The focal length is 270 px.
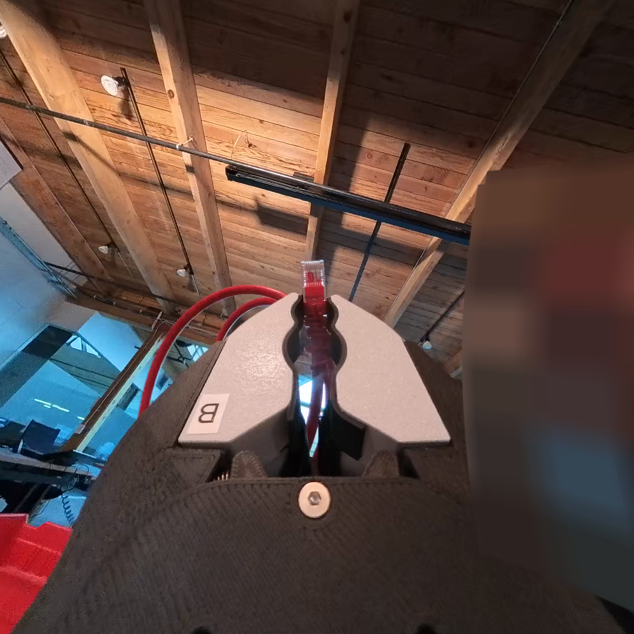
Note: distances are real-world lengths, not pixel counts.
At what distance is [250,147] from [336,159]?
830 millimetres

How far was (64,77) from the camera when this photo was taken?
2.351 meters

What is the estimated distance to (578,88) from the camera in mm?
1683

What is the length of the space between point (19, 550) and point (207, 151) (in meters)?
3.077

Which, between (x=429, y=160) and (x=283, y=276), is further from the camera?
(x=283, y=276)

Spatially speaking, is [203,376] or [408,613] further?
[203,376]

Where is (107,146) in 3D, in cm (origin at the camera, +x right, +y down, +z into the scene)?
(-227.6, -185.0, 288.5)

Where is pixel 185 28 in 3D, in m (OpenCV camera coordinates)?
(-0.971, -2.126, 1.963)

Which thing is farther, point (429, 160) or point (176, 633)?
point (429, 160)

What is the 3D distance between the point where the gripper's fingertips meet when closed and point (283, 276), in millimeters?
3685

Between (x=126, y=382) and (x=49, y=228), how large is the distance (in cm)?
271.1

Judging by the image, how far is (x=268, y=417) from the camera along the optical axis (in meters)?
0.068

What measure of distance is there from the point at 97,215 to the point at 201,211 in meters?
2.057

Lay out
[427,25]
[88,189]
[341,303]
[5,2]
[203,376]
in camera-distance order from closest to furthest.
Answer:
[203,376] < [341,303] < [427,25] < [5,2] < [88,189]

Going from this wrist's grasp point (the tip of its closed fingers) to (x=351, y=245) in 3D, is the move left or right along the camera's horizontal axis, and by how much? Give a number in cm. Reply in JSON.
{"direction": "right", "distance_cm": 39.7}

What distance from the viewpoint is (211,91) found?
2234 millimetres

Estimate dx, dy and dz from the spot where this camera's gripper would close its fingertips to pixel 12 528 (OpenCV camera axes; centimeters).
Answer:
(-42.3, 30.4, 22.7)

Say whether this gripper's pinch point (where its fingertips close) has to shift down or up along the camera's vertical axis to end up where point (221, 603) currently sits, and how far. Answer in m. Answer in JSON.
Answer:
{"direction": "down", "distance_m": 0.051}

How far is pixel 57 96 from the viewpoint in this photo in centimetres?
234.8

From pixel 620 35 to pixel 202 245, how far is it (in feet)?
13.205

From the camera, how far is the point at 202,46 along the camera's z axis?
6.622ft

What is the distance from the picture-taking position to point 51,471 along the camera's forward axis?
212.0cm

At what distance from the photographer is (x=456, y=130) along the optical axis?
200.9 centimetres

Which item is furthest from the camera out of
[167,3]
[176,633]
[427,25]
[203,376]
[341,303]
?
[167,3]

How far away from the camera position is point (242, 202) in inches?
118.15

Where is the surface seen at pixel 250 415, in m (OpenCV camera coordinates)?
(-0.017, 0.026, 0.069)

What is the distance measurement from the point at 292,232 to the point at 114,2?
2137 millimetres
